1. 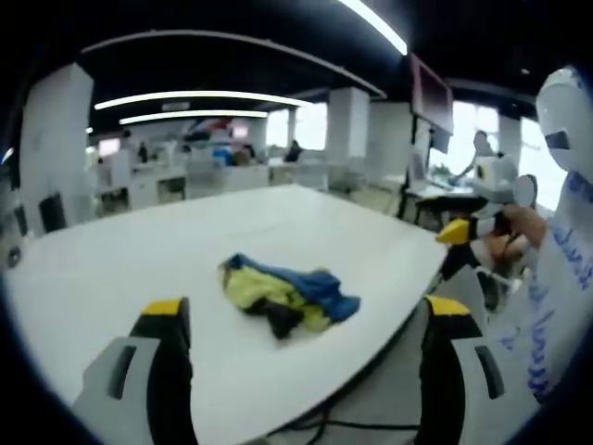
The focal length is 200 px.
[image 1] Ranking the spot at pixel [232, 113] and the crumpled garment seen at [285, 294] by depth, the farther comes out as the spot at pixel [232, 113].
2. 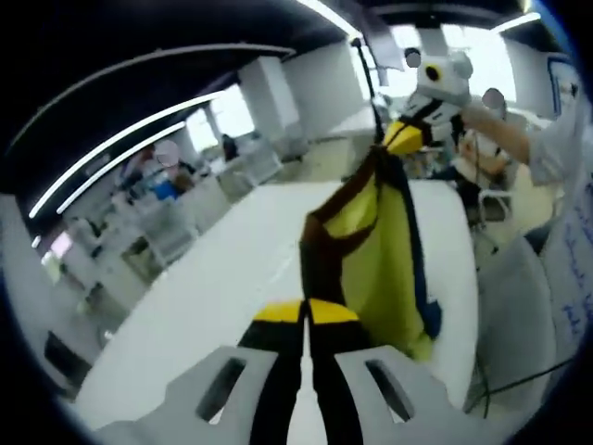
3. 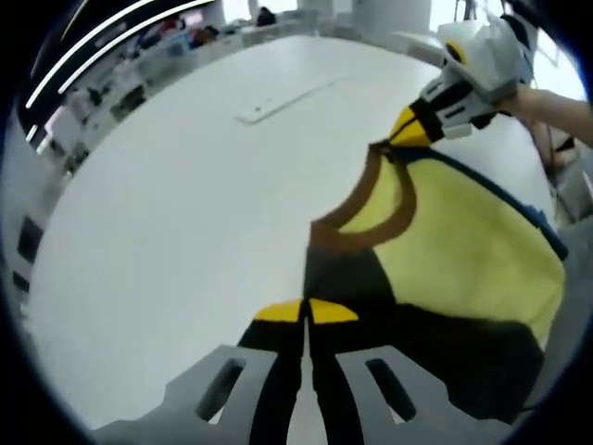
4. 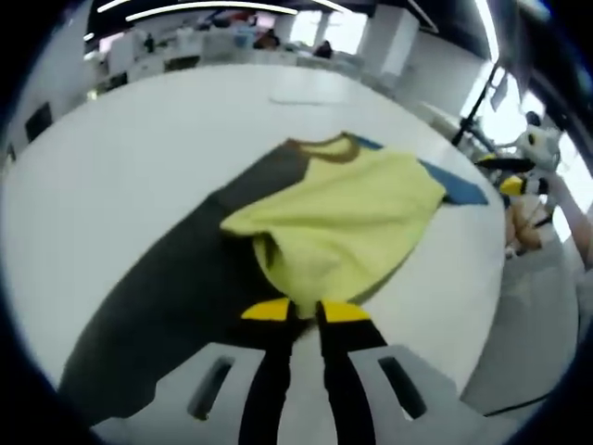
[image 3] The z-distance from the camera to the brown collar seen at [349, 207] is 0.170 meters.
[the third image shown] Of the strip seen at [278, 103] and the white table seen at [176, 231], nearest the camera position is the white table.
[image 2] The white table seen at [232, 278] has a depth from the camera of 0.642 meters.
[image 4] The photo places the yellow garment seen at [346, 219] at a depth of 0.192 meters.
